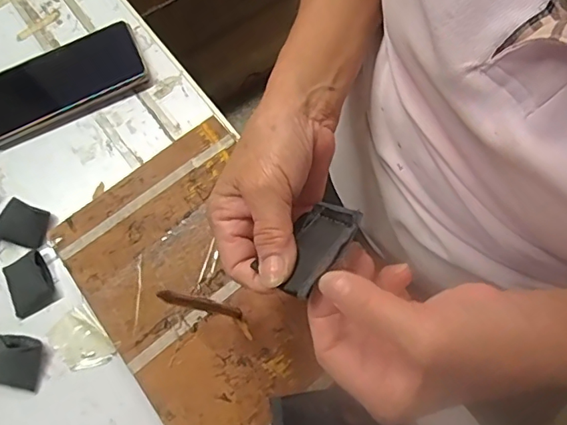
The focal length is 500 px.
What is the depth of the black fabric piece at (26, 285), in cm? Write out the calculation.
Opposite edges: (20, 257), (40, 311)
Actual span ≈ 4.7 cm
Apparent span = √((40 - 20)² + (311 - 257)²) = 58 px
Distance = focal length · actual span / apparent span = 500 · 4.7 / 58 = 40.5 cm
